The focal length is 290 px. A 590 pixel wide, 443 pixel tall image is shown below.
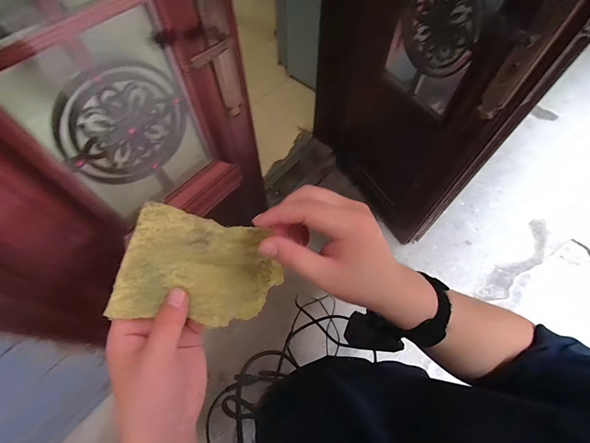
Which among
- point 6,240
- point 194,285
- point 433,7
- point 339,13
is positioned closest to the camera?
point 194,285

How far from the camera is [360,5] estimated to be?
1330mm

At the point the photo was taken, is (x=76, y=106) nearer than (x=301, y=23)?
Yes

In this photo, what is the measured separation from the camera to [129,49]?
599mm

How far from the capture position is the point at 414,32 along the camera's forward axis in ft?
3.353

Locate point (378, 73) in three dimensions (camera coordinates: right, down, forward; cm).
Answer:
(40.9, -72.4, 142.7)

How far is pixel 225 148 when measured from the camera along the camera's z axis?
3.213ft

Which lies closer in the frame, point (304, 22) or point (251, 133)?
point (251, 133)

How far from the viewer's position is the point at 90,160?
0.659 metres

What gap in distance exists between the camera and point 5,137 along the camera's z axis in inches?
20.46

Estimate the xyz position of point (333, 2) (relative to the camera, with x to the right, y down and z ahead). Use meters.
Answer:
(0.188, -1.072, 1.433)

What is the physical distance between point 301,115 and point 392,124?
33.93 inches

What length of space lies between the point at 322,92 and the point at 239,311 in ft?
6.035

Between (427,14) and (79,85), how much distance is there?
1.023m

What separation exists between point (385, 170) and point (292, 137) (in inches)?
33.17

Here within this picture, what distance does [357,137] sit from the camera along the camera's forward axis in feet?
5.864

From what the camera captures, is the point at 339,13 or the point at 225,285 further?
the point at 339,13

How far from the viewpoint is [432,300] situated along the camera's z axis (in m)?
0.266

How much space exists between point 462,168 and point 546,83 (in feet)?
1.321

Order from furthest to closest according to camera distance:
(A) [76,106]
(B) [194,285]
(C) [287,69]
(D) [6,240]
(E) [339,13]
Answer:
(C) [287,69], (E) [339,13], (D) [6,240], (A) [76,106], (B) [194,285]

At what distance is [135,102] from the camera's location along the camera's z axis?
2.192 feet

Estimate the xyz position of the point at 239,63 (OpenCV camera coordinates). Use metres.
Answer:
(-0.149, -0.420, 0.779)

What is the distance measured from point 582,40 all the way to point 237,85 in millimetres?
845
